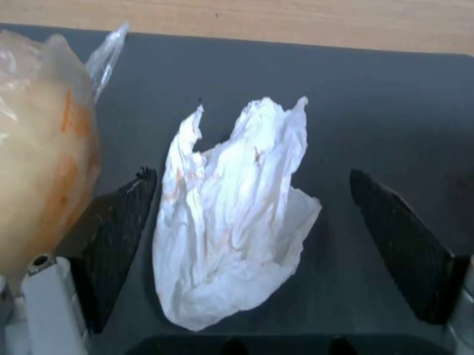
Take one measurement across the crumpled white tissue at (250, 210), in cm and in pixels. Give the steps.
True span ≈ 8.1 cm
Opposite edges: (156, 223), (320, 202)
Span in pixels = sqrt((320 - 156)^2 + (223 - 202)^2) = 165 px
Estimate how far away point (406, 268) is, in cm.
8.8
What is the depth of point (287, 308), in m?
0.114
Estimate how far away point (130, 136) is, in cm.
14.1
